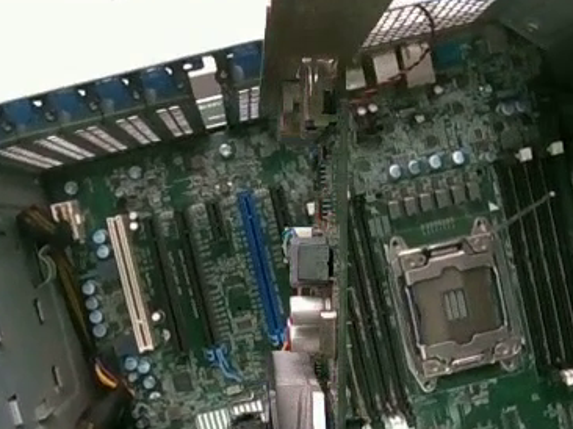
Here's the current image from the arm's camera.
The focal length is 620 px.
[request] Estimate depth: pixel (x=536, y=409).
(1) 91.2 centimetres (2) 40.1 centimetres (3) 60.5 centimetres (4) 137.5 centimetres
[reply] (2)
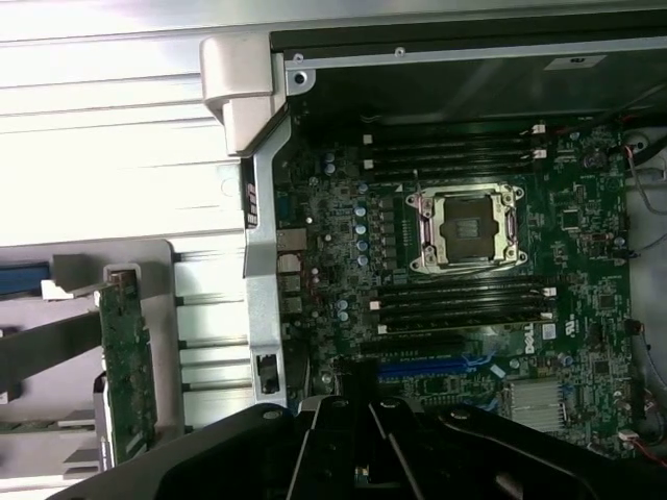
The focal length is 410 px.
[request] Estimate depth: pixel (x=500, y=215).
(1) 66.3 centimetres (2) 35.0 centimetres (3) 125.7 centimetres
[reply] (2)
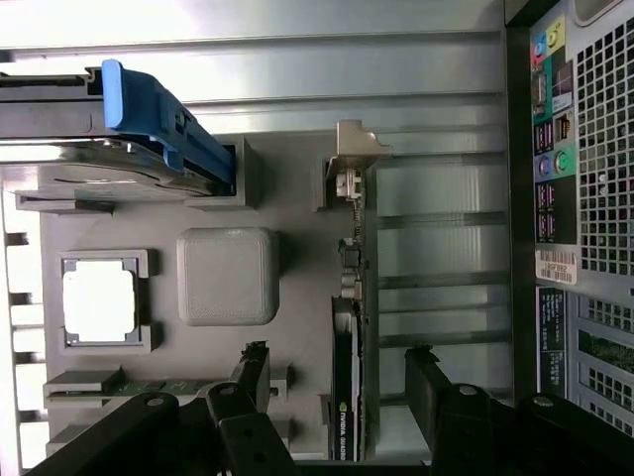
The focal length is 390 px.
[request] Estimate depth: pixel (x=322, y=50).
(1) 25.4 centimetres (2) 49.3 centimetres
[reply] (1)
